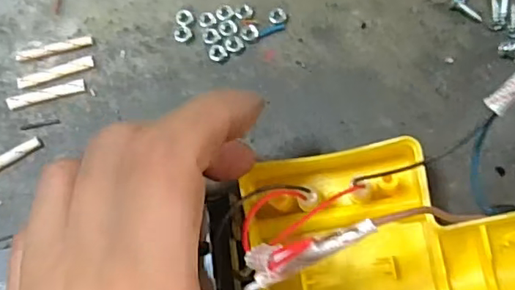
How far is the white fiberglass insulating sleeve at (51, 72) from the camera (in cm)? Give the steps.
Endpoints: (17, 85), (94, 60)
True size: about 3.2 cm
Size in pixels = sqrt((94 - 17)^2 + (85 - 60)^2) = 81 px
Focal length: about 550 px
Distance from the camera = focal length * true size / size in pixels = 550 * 3.2 / 81 = 21.7 cm
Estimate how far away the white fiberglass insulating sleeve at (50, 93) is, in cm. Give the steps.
Endpoints: (6, 105), (85, 85)
True size: about 3.2 cm
Size in pixels = sqrt((85 - 6)^2 + (105 - 85)^2) = 81 px
Distance from the camera = focal length * true size / size in pixels = 550 * 3.2 / 81 = 21.7 cm
